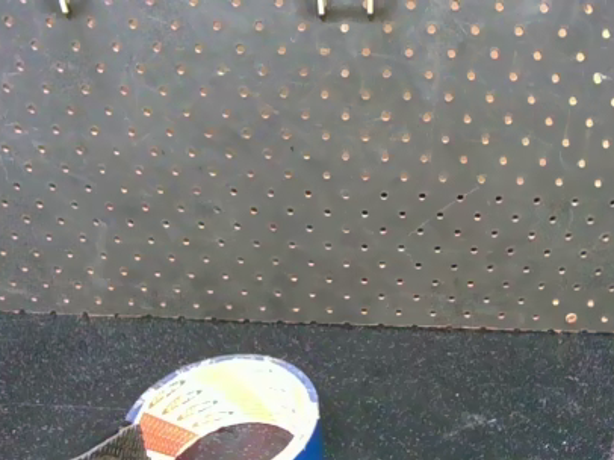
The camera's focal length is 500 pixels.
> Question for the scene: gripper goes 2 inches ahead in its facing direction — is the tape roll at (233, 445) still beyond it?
yes
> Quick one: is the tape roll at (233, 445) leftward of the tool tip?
yes
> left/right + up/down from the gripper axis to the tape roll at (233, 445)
left 3.4 inches and down 5.8 inches
